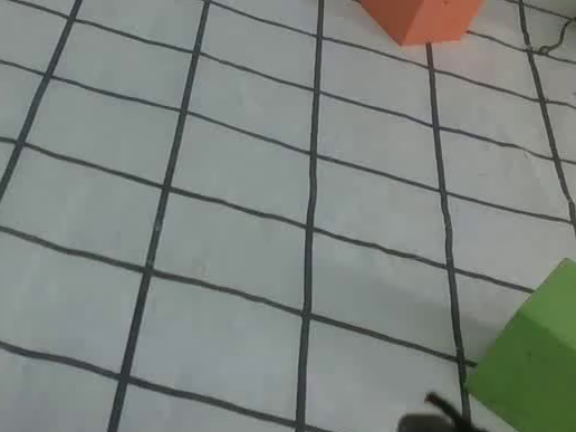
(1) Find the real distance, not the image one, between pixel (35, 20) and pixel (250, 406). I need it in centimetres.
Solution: 17.7 centimetres
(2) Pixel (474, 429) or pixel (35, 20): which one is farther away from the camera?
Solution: Pixel (35, 20)
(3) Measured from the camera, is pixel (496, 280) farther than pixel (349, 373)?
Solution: Yes
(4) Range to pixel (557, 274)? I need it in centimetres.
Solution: 29.7 centimetres
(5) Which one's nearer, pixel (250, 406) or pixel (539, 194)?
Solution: Pixel (250, 406)
